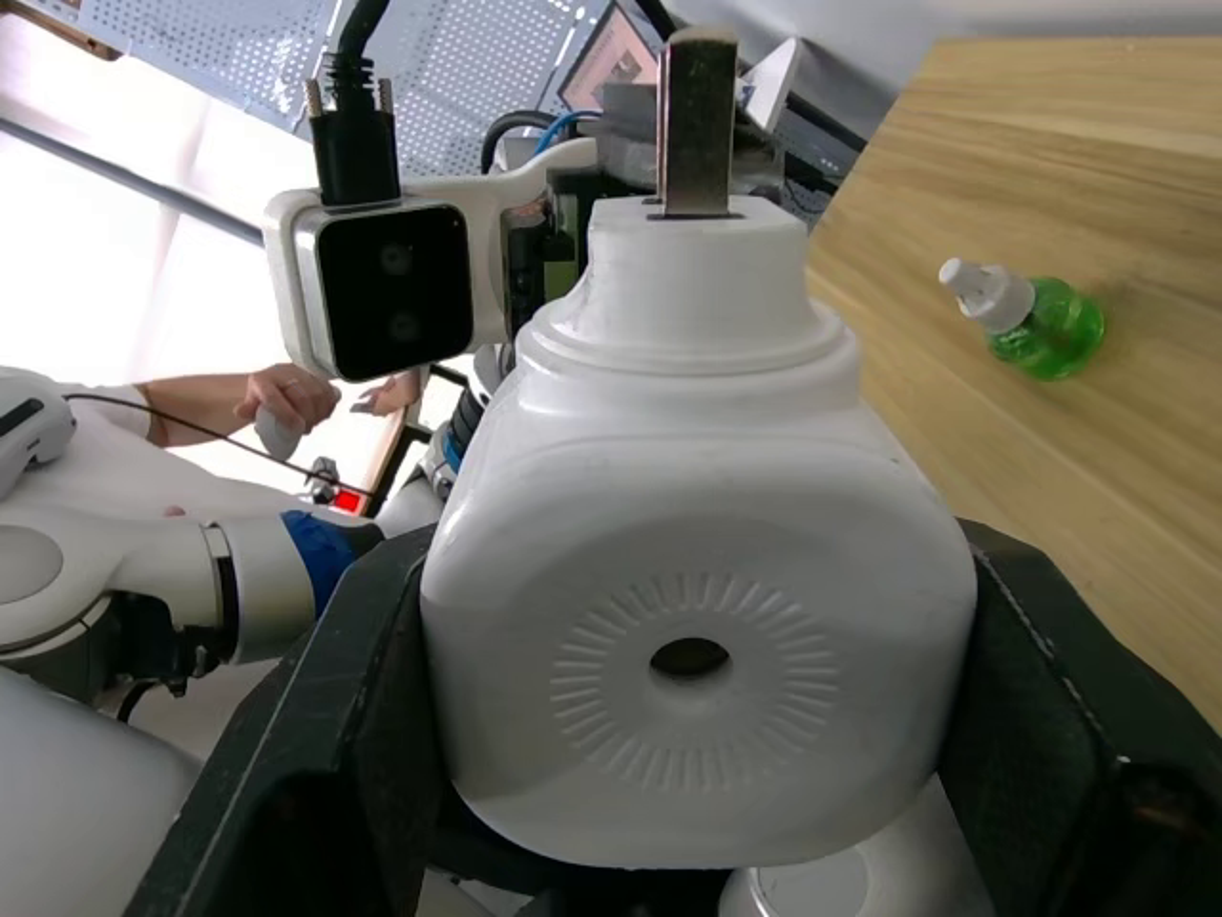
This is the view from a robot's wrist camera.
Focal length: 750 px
1. What length does the green bottle at (1041, 325) have? (Unit: m)
0.088 m
2. Check the length of the white cap at (995, 297). (Unit: m)
0.049 m
3. What's the grasp width for the green bottle at (1041, 325)? (Unit: m)
0.042 m
4. What does the white cap at (995, 297) measure across? (Unit: m)
0.029 m
